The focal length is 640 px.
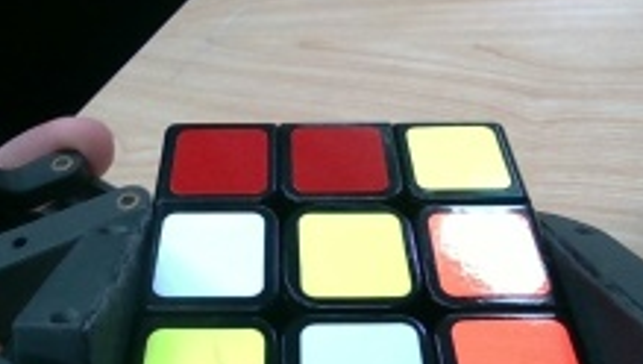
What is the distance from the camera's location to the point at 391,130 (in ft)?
0.372

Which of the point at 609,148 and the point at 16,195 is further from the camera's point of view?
the point at 609,148

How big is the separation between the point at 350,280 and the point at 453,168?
2.8 centimetres

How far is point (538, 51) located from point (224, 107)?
7.05 inches

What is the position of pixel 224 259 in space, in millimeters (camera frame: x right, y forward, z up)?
(-14, 88, -11)

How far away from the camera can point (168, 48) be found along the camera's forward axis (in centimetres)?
47.7

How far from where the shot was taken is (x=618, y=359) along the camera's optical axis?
2.89 inches

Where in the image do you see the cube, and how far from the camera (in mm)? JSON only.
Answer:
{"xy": [347, 292], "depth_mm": 85}

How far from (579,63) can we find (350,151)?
21.5 centimetres

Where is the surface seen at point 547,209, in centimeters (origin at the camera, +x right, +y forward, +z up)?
(8.3, 24.0, -1.1)

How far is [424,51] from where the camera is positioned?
34.1cm

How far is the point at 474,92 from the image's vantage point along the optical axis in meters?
0.302

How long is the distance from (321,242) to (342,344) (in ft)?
0.054

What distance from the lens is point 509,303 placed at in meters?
0.085

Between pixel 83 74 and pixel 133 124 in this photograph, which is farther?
pixel 83 74

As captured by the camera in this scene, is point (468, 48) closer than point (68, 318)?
No

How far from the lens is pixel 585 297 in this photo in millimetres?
81

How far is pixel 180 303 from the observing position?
0.083 m
